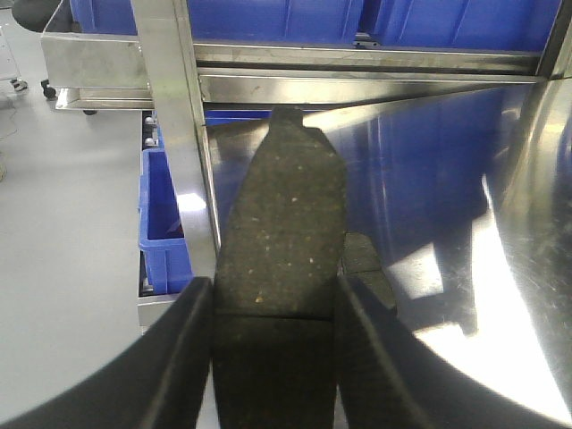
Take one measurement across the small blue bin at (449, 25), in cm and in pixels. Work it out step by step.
Actual size ≈ 30.5 cm
Edge pixels: (360, 25), (551, 25)
Size in pixels = 551 - 360 = 191 px
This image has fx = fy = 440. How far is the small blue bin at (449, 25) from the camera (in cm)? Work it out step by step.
Depth = focal length * actual size / size in pixels = 440 * 30.5 / 191 = 70.3 cm
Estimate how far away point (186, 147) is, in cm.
64.1
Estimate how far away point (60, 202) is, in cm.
176.3
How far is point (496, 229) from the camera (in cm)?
44.5
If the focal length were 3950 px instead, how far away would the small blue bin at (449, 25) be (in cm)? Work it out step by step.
Depth = focal length * actual size / size in pixels = 3950 * 30.5 / 191 = 630.8 cm
